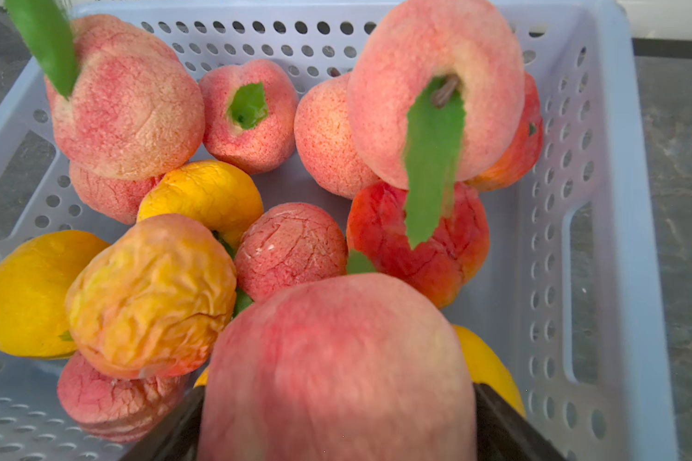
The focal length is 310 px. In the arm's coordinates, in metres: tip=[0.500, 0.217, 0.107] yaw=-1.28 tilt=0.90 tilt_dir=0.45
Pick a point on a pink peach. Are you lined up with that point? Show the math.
Pink peach: at (335, 387)
Where the gripper would land, going straight down: (343, 398)
Error right in the picture ≈ 0.005 m, ignoring height (the point only appears left of the landing spot because of the viewpoint)
Error up in the picture ≈ 0.005 m
Picture right, in the arm's axes = (cos(yaw), sin(yaw)) = (cos(-1.28), sin(-1.28)) = (0.287, -0.958)
Picture up, in the arm's axes = (-sin(yaw), cos(yaw)) = (0.958, 0.287)
Move = error right × picture right + error up × picture up = 0.005 × (0.287, -0.958) + 0.005 × (0.958, 0.287) = (0.006, -0.003) m
Target = tip + move = (0.500, 0.217) + (0.006, -0.003) = (0.506, 0.214) m
Distance to move = √(0.006² + (-0.003)²) = 0.007 m
Lined up (within 0.02 m)? 0.007 < 0.02, so yes
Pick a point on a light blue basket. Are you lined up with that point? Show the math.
Light blue basket: at (600, 234)
Where the gripper would land, going straight down: (343, 398)
Error right in the picture ≈ 0.094 m
Error up in the picture ≈ 0.051 m
Picture right, in the arm's axes = (cos(yaw), sin(yaw)) = (cos(-1.28), sin(-1.28)) = (0.287, -0.958)
Picture up, in the arm's axes = (-sin(yaw), cos(yaw)) = (0.958, 0.287)
Move = error right × picture right + error up × picture up = 0.094 × (0.287, -0.958) + 0.051 × (0.958, 0.287) = (0.076, -0.075) m
Target = tip + move = (0.500, 0.217) + (0.076, -0.075) = (0.576, 0.142) m
Distance to move = √(0.076² + (-0.075)²) = 0.107 m
Lined up (within 0.02 m)? 0.107 ≥ 0.02, so no
